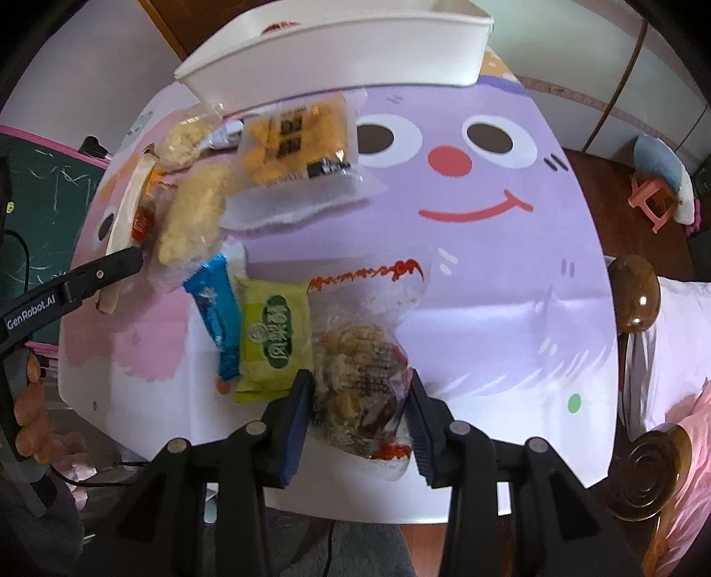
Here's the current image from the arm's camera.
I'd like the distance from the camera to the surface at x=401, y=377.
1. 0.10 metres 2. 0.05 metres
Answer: 1
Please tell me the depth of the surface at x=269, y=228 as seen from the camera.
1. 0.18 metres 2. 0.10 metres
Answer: 1
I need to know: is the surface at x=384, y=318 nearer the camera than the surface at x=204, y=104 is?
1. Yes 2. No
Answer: 1
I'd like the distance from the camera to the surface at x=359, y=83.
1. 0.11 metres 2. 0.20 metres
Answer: 2
